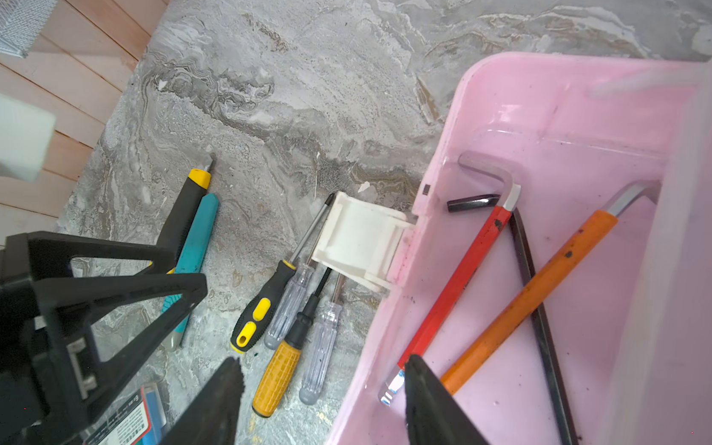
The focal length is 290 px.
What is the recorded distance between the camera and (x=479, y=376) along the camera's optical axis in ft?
0.68

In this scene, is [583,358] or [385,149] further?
[385,149]

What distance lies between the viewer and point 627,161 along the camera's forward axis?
21.8cm

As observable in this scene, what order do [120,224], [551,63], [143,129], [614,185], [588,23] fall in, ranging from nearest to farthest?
[551,63]
[614,185]
[588,23]
[120,224]
[143,129]

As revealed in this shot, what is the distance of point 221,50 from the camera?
383 millimetres

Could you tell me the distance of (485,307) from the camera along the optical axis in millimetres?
217

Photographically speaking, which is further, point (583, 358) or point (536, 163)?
point (536, 163)

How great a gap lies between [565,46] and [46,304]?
0.37 meters

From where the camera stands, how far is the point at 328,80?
31.2 cm

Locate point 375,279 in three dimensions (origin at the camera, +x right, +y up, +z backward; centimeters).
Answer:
(1.0, -3.2, -18.0)

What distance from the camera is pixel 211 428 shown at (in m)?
0.07

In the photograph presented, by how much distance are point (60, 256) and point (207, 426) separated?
0.548ft

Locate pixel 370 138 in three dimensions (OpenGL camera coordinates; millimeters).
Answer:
(12, 77, -280)

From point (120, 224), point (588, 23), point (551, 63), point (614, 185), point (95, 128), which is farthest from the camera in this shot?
point (95, 128)

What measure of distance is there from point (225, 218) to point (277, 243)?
78 mm

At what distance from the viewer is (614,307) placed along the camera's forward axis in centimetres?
20.1

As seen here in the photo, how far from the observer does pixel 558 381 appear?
0.19 m

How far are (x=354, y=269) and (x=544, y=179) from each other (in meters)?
0.15

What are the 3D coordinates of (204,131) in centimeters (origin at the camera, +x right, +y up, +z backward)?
(-20.3, 11.4, -35.2)

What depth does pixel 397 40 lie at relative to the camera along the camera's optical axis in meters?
0.30

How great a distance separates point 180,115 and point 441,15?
1.148 feet

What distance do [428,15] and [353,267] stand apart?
0.855ft

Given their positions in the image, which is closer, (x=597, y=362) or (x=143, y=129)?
(x=597, y=362)
